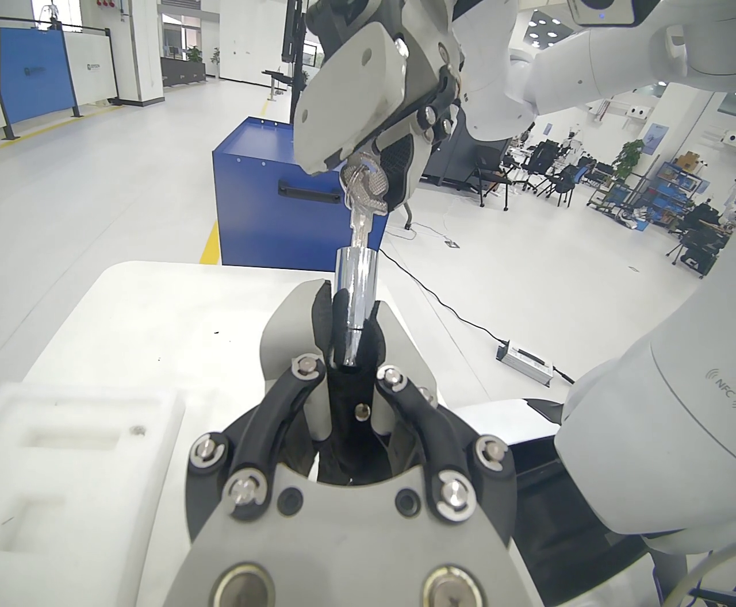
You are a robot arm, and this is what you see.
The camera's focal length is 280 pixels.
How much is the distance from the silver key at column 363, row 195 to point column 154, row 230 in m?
2.12 metres
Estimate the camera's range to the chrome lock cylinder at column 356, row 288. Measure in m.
0.12 metres
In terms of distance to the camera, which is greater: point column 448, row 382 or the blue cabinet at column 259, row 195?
point column 448, row 382
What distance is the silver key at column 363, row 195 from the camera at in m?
0.13 metres
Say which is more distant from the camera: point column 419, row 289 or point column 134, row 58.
point column 134, row 58
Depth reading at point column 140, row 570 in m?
0.22 metres
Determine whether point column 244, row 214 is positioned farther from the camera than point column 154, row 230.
no
